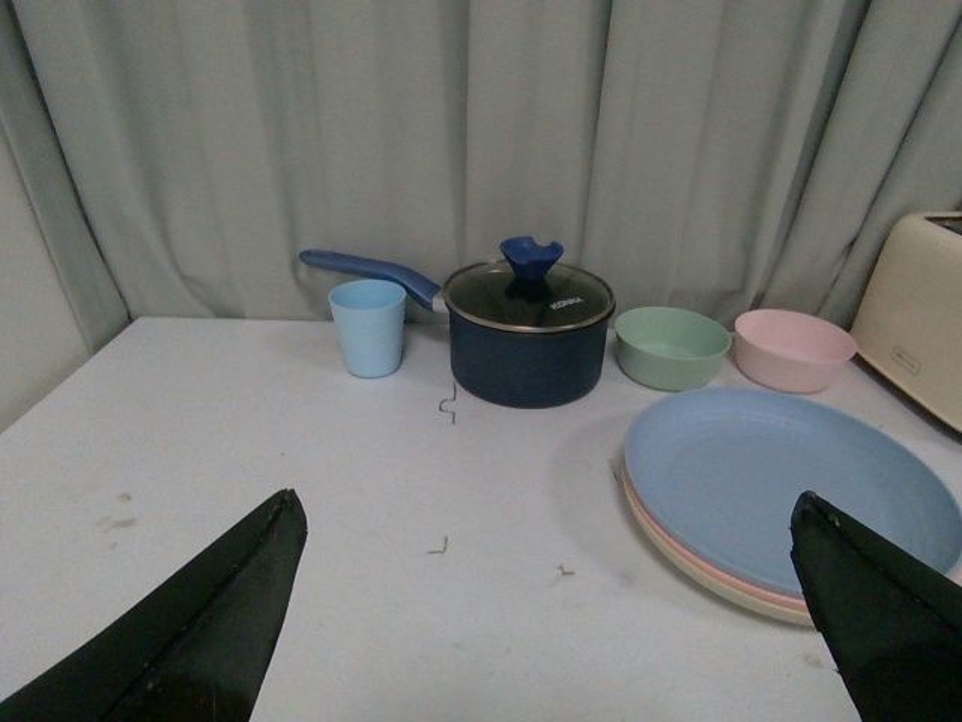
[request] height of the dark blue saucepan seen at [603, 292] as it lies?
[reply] It's 13.1 cm tall.
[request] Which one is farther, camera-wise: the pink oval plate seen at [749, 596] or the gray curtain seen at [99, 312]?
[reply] I think the gray curtain.
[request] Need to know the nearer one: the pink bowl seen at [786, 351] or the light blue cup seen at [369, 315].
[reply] The closer one is the light blue cup.
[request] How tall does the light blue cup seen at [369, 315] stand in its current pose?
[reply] Its top is 8.4 cm up.
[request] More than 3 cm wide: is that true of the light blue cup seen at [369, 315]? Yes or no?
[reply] Yes.
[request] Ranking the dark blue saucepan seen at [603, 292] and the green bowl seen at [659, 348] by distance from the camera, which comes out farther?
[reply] The green bowl is further.
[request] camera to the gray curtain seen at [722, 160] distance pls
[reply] Estimated at 60.8 cm.
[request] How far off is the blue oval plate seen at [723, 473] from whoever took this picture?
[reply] 49.2 cm, roughly.
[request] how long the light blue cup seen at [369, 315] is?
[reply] Best guess, 10.2 cm.
